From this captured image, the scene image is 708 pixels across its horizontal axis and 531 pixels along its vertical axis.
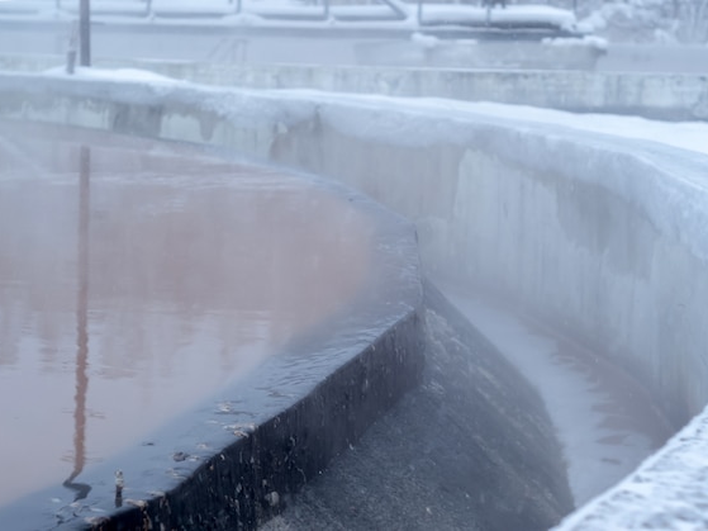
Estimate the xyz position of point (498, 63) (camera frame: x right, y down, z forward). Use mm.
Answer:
(2539, -3541, 23304)

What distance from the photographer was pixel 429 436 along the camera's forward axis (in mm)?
4997

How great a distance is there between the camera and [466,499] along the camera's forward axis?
472 cm

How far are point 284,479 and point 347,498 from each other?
1.14 feet

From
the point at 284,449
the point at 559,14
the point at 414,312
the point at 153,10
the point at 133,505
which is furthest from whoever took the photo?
the point at 153,10

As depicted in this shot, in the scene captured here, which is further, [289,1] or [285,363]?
[289,1]

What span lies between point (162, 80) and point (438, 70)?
2952 mm

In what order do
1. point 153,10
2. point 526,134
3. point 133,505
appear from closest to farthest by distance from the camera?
point 133,505, point 526,134, point 153,10

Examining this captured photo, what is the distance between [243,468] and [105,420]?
0.49 m

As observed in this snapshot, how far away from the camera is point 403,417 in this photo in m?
4.99

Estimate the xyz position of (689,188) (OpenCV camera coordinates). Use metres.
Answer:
(1.65, -0.38, 6.51)

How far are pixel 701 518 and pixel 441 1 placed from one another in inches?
1331

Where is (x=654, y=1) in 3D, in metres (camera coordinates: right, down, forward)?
(10.54, -9.25, 46.49)

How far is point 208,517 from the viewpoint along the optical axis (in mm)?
3344

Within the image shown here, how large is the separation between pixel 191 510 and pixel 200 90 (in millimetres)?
9963

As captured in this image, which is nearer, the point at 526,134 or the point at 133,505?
the point at 133,505

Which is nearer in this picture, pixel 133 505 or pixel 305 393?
pixel 133 505

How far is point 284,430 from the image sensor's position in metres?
3.80

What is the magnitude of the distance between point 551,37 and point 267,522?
21139 mm

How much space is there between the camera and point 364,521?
159 inches

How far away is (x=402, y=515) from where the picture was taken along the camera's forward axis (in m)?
4.26

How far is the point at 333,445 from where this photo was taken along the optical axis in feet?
13.9

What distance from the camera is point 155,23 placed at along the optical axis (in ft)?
92.8
